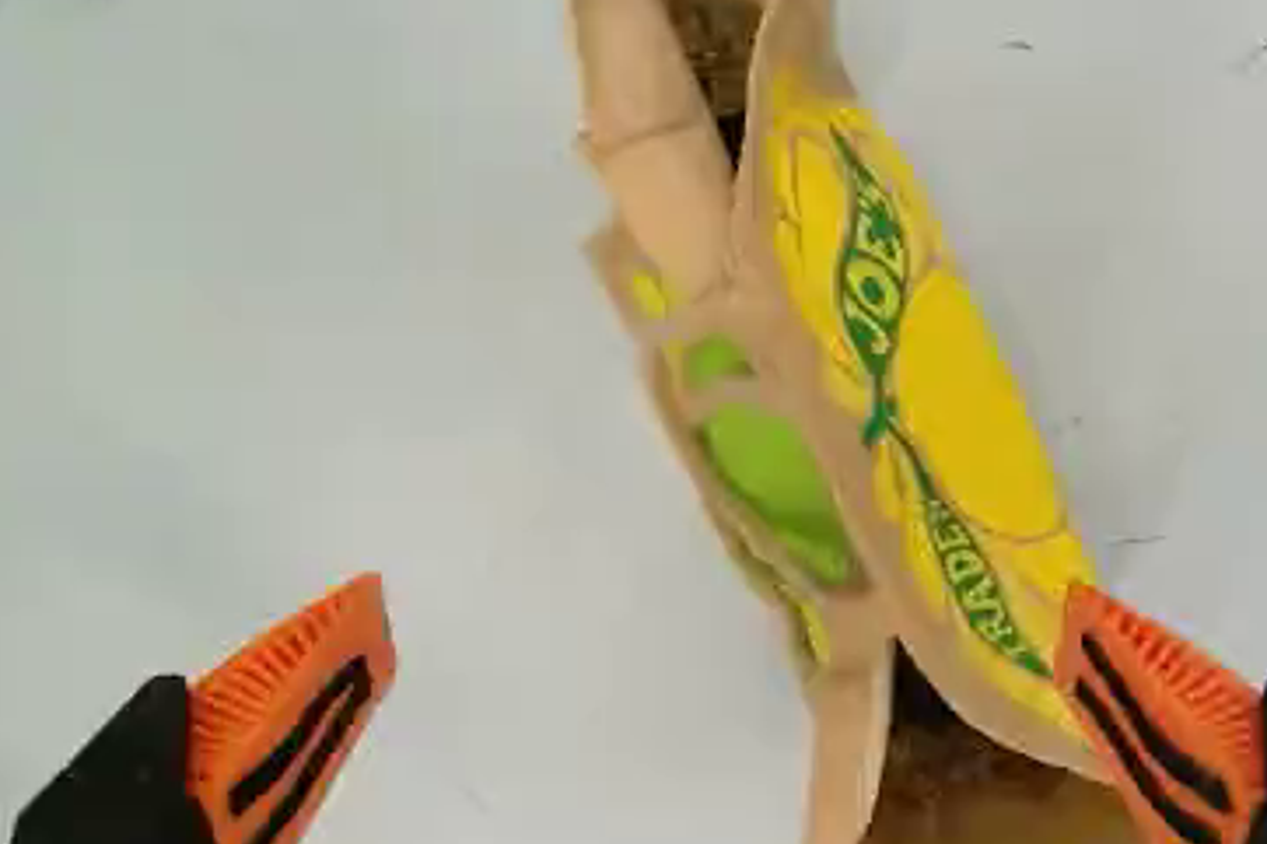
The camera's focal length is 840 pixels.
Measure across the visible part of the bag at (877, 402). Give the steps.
Real size ≈ 21.6 cm
Opposite edges: (676, 449), (1007, 373)
Size in the image = √((1007 - 676)² + (449 - 373)²) = 340 px
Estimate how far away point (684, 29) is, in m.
0.359
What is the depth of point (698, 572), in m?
0.657
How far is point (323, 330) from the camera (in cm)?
66.5
